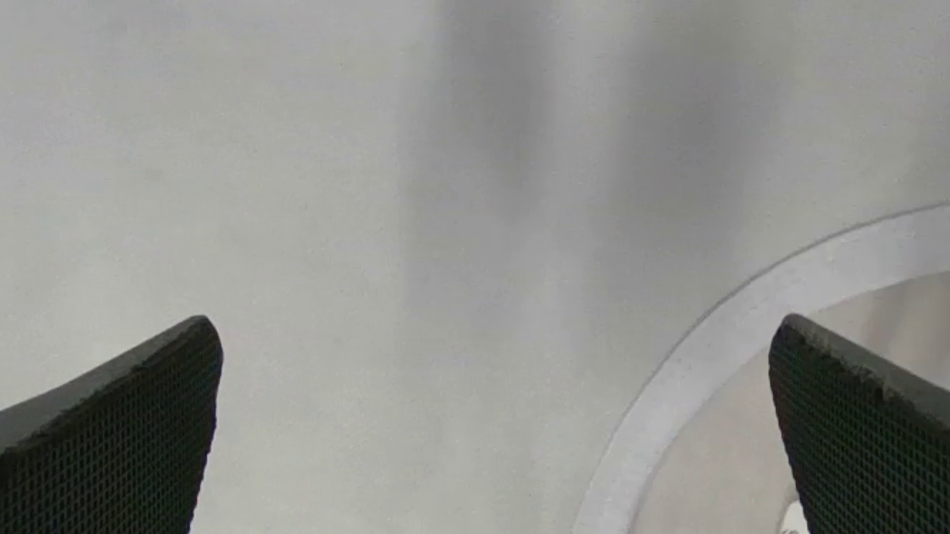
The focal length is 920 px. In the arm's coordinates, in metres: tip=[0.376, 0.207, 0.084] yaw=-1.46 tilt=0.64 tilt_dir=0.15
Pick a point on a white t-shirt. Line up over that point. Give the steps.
White t-shirt: pixel (487, 46)
Going straight down, the gripper lands at: (514, 228)
Gap right in the picture ≈ -0.005 m
Gap up in the picture ≈ 0.042 m
Picture right, in the arm's axes = (cos(yaw), sin(yaw)) = (cos(-1.46), sin(-1.46)) = (0.111, -0.994)
Picture up, in the arm's axes = (-sin(yaw), cos(yaw)) = (0.994, 0.111)
Move = gap right * picture right + gap up * picture up = -0.005 * (0.111, -0.994) + 0.042 * (0.994, 0.111) = (0.041, 0.010) m
New position = tip + move = (0.376, 0.207) + (0.041, 0.010) = (0.417, 0.217) m
Length of the move = sqrt(0.041^2 + 0.010^2) = 0.042 m
Lined up before the move (within 0.02 m)? 0.042 >= 0.02, so no
